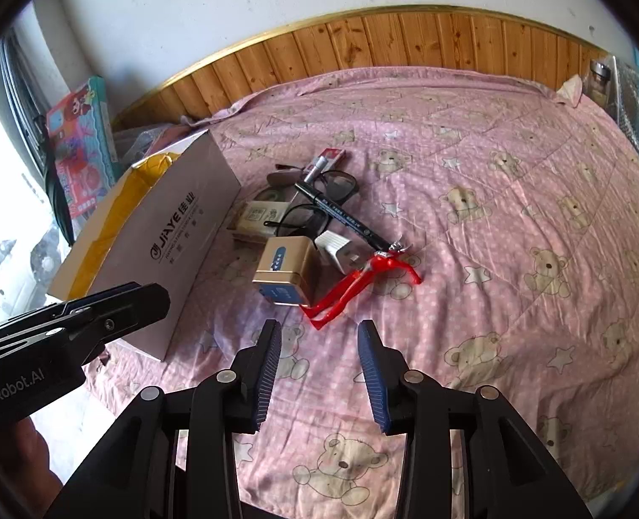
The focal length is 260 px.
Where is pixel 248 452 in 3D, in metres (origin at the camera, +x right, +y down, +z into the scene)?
(-0.061, 0.166, 0.173)

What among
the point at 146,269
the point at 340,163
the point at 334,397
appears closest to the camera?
the point at 334,397

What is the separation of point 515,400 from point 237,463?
236 millimetres

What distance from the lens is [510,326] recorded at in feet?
0.58

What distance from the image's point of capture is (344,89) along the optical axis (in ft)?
1.91

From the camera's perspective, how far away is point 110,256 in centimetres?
19.7

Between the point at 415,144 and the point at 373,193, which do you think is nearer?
the point at 373,193

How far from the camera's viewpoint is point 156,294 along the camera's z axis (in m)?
0.12

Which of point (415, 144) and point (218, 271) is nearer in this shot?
point (218, 271)

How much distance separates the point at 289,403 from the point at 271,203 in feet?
0.79

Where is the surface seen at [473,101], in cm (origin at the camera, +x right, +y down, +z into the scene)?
(34.3, -35.0, 42.5)

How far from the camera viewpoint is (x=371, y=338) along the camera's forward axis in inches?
4.11

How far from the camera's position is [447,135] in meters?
0.36

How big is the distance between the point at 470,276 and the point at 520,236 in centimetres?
8.8

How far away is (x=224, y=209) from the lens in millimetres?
382

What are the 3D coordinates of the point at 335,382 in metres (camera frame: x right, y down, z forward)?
(0.014, 0.101, 0.197)

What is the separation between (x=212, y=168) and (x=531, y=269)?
0.43m

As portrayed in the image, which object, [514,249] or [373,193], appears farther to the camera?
[373,193]

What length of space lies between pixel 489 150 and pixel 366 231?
26.3 cm

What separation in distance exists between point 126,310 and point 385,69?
2.383ft

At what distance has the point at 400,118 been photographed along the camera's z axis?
0.44 m

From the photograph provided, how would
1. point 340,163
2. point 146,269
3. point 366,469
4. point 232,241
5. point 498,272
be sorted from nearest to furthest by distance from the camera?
point 366,469 → point 498,272 → point 146,269 → point 232,241 → point 340,163

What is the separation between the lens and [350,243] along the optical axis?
0.817ft
